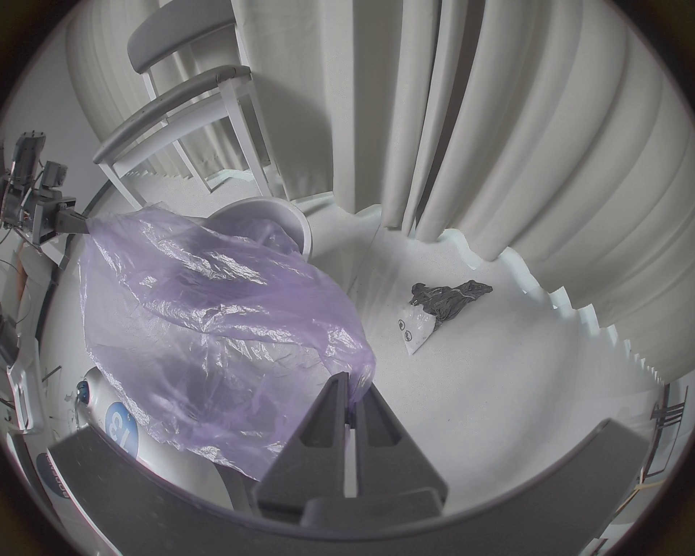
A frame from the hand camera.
### How far does the surface at column 370, row 171 lie from the point of view of this shot? No need to be exact.
0.44 m

### How far is it from the surface at column 407, row 301 over to the surface at column 212, row 130? No need to be exact.
0.96 m

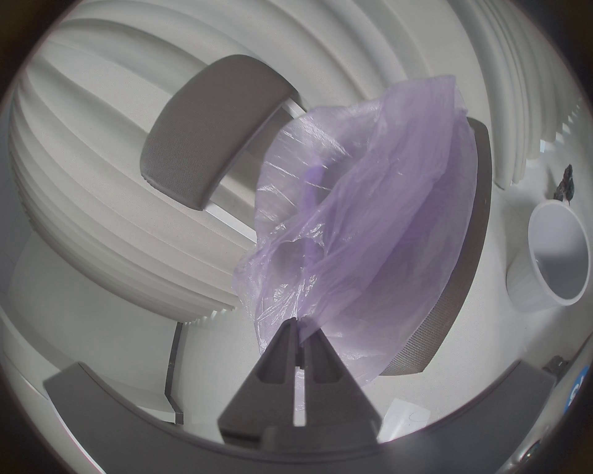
### How far does the surface at column 225, row 126 lie from the point of view of this shot? No need to be exact.
0.28 m

### How far is it from the surface at column 291, row 92 over to the surface at column 235, row 374? No need to be exact.
1.42 m

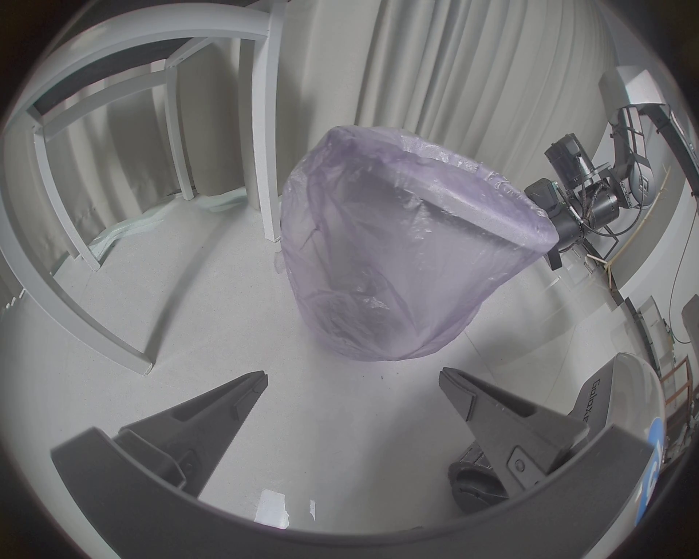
### How far does the surface at column 324, row 397 lie from the point of view of this shot? No need to be exact.
0.22 m

### How far is it from the surface at column 324, row 397 over to the surface at column 175, row 278? No need to be exact.
0.35 m

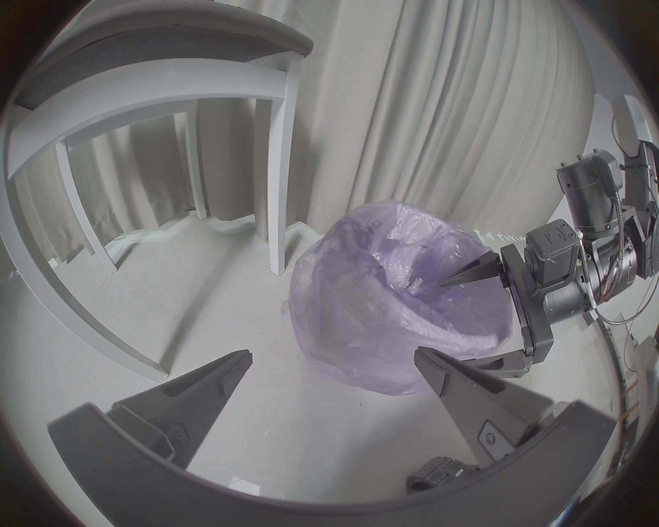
### How far does the surface at column 392, row 116 lie from the point of view of this shot? No need to be exact.
0.35 m

### How far is it from the surface at column 330, row 424 over to the surface at column 422, row 139? No need to be exact.
0.63 m

